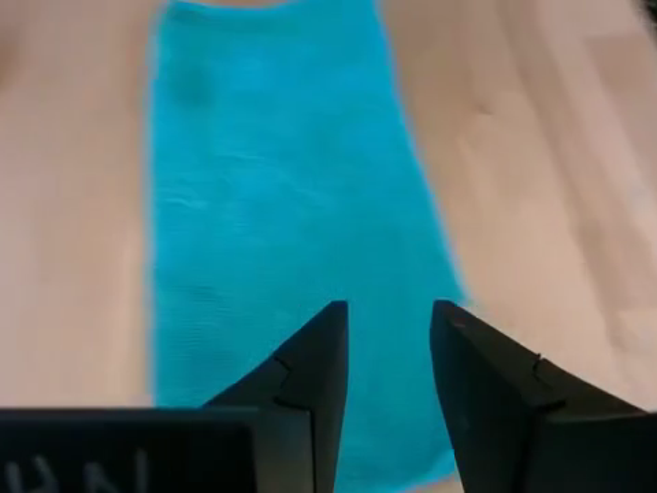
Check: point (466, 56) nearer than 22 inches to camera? Yes
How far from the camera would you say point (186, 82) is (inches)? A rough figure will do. ~11 inches
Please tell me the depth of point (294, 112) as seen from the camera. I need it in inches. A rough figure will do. ~10 inches
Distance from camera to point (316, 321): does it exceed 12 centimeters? No
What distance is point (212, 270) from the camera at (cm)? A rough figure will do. ~23 centimeters
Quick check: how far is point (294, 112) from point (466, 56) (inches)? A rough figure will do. ~5 inches
